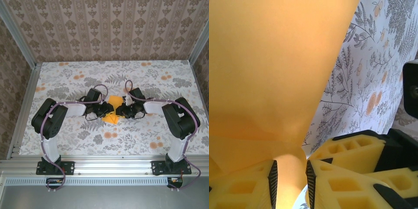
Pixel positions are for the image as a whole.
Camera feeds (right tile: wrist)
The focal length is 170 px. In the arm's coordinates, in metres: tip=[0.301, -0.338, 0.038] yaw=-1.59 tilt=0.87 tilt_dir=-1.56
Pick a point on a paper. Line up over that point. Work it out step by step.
Paper: at (258, 78)
Spot straight below the gripper: (268, 152)
Error right in the picture ≈ -0.002 m
Error up in the picture ≈ 0.047 m
Picture right, in the arm's axes = (cos(yaw), sin(yaw)) = (cos(-1.59), sin(-1.59)) = (-0.019, -1.000)
Picture up, in the arm's axes = (-sin(yaw), cos(yaw)) = (1.000, -0.019)
Move = error right · picture right + error up · picture up = -0.002 · (-0.019, -1.000) + 0.047 · (1.000, -0.019) = (0.047, 0.001) m
Goal = tip + move = (0.301, -0.338) + (0.047, 0.001) = (0.348, -0.337) m
Length of the move = √(0.047² + 0.001²) = 0.047 m
Already lined up (within 0.02 m)? 0.047 ≥ 0.02, so no
